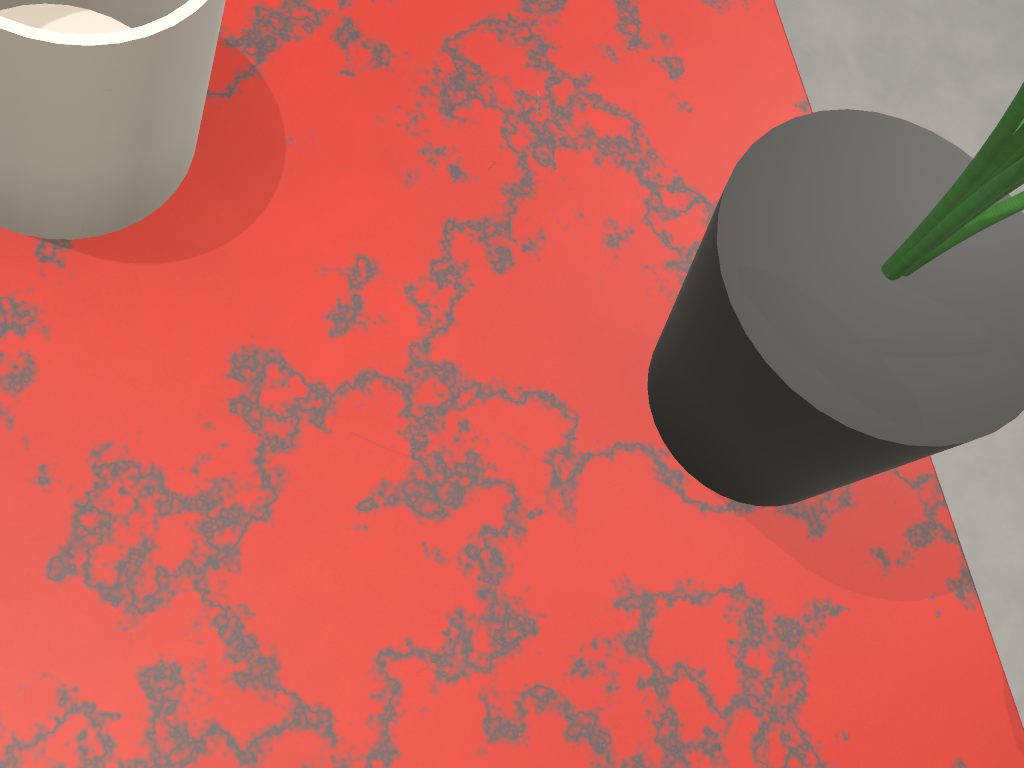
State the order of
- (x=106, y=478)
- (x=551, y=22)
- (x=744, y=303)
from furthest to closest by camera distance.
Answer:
(x=551, y=22), (x=106, y=478), (x=744, y=303)

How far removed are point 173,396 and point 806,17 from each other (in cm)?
113.5

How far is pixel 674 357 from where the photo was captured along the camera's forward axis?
17.00 inches

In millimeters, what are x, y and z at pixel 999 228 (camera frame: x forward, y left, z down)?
(415, -127, -40)

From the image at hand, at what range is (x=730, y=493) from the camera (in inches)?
17.84

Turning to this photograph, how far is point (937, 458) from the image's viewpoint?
129.5cm

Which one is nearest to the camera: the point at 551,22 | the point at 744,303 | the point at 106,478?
the point at 744,303

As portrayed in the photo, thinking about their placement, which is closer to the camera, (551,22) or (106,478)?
(106,478)

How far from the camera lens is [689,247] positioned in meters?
0.489

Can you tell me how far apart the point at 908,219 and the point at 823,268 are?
3.1 cm

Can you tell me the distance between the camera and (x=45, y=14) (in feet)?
1.486

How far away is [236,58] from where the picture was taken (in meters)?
0.470

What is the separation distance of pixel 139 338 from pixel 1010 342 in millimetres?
226

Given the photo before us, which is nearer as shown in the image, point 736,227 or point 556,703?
point 736,227

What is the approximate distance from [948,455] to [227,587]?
3.249ft

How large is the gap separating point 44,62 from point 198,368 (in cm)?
10.0

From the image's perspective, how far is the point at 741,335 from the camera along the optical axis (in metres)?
0.382

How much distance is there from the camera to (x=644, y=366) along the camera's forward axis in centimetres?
46.8

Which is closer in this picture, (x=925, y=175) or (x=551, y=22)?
(x=925, y=175)

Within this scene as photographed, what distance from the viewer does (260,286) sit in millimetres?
443

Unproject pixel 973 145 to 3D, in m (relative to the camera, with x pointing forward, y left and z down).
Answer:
(1.442, -0.418, -0.216)

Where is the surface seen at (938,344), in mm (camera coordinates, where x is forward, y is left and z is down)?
(394, -105, -10)

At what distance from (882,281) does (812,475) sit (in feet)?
0.183
